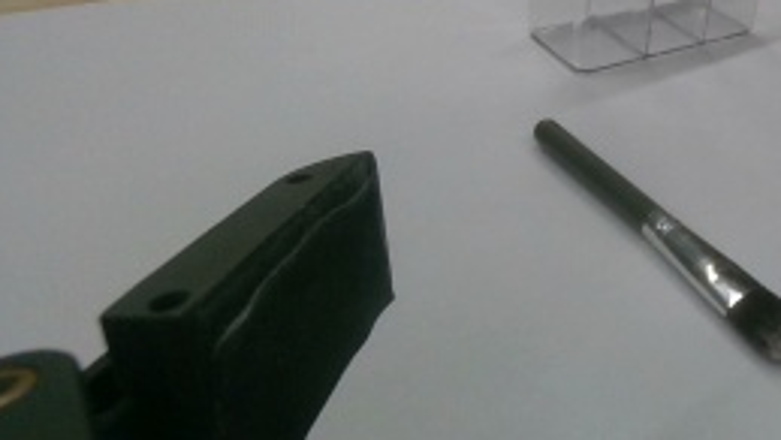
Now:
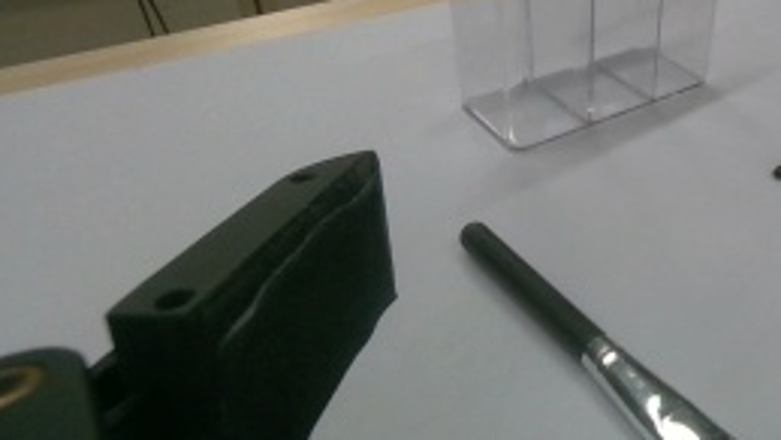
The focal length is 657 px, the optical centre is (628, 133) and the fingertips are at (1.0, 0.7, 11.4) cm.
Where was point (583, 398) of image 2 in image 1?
[643, 265]
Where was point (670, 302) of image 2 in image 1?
[718, 197]
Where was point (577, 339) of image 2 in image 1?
[637, 213]
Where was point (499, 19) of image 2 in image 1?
out of view
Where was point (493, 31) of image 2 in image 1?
out of view
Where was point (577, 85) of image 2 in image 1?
[637, 25]
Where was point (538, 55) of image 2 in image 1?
out of view
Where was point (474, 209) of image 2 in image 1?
[545, 113]
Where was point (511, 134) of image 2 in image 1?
[575, 59]
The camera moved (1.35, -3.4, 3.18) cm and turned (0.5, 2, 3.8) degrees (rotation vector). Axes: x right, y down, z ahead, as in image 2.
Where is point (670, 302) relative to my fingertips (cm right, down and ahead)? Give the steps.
Same point in image 1: (718, 197)
Lens distortion: small
Without the rotation = (718, 197) rotated by (-0.5, -2, -3.8) degrees = (699, 197)
Parallax in y = 197 - 302 = -105 px
Pixels from centre = 197 - 133 = 64 px
Depth = (focal length * move down - pixels from centre * move ahead) / parallax = (657 * (-3.4) - 64 * 3.18) / (-105) = (-2233.8 - 203.52) / (-105) = -2437.32 / (-105) = 23.2 cm
Right of the camera = (x - centre x) * depth / focal length = (670 - 628) * 23.2 / 657 = 1.5 cm
Down from the camera = (y - centre y) * depth / focal length = (302 - 133) * 23.2 / 657 = 6.0 cm
Offset = (right, down, depth) - fingertips = (1.5, 6.0, 23.2) - (1.0, 0.7, 11.4) = (0.5, 5.3, 11.8) cm
Between the fingers? no
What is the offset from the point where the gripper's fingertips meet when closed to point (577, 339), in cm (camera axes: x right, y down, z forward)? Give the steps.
Same point in image 1: (637, 213)
Lens distortion: small
Without the rotation = (637, 213) rotated by (-0.5, -2, -3.8) degrees = (620, 219)
Parallax in y = 219 - 339 = -120 px
Pixels from centre = 219 - 133 = 86 px
Depth = (focal length * move down - pixels from centre * move ahead) / parallax = (657 * (-3.4) - 86 * 3.18) / (-120) = (-2233.8 - 273.48) / (-120) = -2507.28 / (-120) = 20.9 cm
Right of the camera = (x - centre x) * depth / focal length = (577 - 628) * 20.9 / 657 = -1.6 cm
Down from the camera = (y - centre y) * depth / focal length = (339 - 133) * 20.9 / 657 = 6.6 cm
Offset = (right, down, depth) - fingertips = (-1.6, 6.6, 20.9) - (1.0, 0.7, 11.4) = (-2.6, 5.9, 9.5) cm
Between the fingers? no
